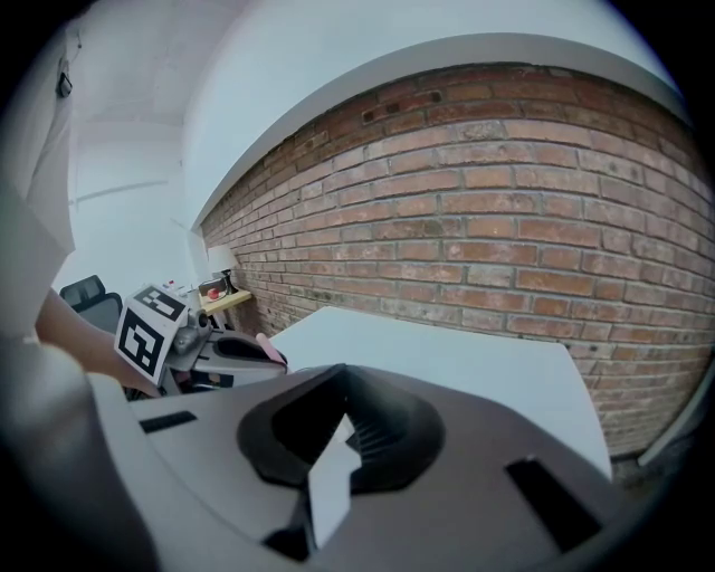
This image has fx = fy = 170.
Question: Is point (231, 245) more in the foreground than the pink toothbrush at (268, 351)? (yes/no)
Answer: No

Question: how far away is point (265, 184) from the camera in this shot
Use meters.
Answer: 0.674

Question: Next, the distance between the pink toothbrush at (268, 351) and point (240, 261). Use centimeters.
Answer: 114.1

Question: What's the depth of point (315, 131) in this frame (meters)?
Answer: 0.457

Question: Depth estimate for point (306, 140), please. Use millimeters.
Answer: 487

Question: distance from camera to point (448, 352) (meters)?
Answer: 0.347

